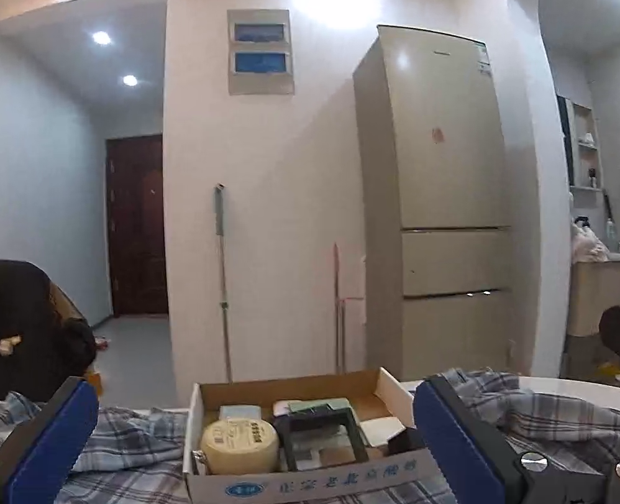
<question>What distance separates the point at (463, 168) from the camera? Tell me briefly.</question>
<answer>Its depth is about 1.38 m.</answer>
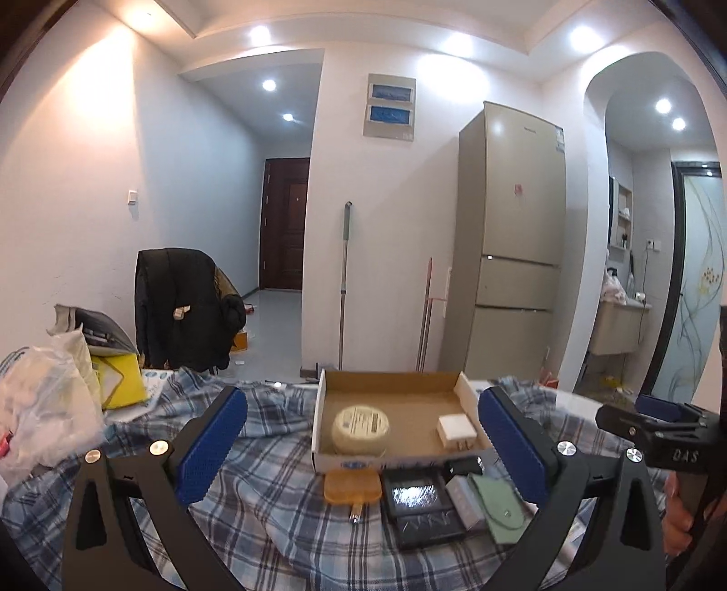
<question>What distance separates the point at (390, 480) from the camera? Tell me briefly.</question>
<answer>Its depth is about 0.27 m.</answer>
